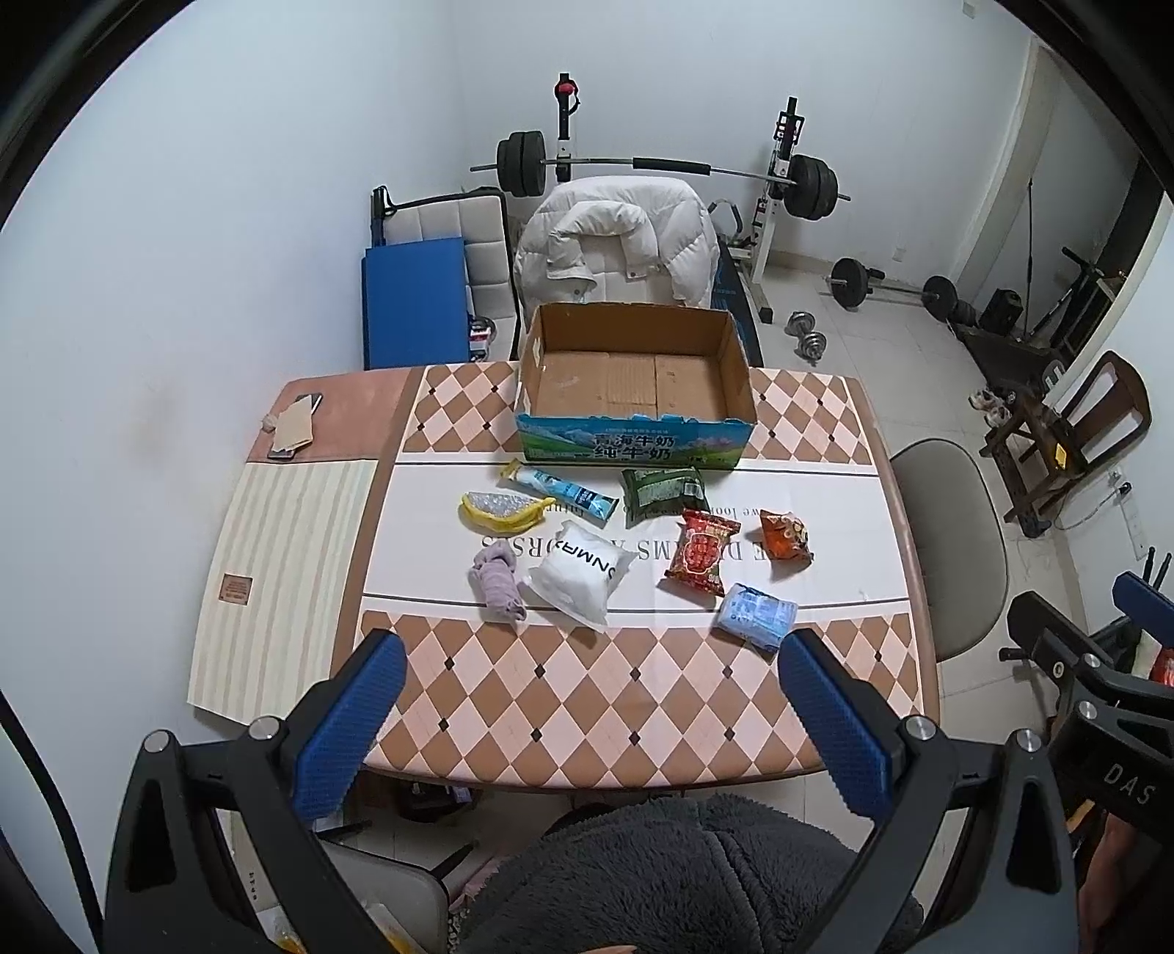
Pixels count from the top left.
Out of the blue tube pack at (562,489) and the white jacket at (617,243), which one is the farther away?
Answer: the white jacket
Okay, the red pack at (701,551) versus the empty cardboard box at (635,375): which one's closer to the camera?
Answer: the red pack
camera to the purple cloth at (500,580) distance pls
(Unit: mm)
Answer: ~537 mm
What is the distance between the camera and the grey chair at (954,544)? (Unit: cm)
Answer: ~53.0 cm
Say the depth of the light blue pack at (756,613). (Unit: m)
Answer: ~0.519 m
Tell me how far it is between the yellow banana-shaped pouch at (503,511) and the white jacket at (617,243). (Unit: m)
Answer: ~0.920 m
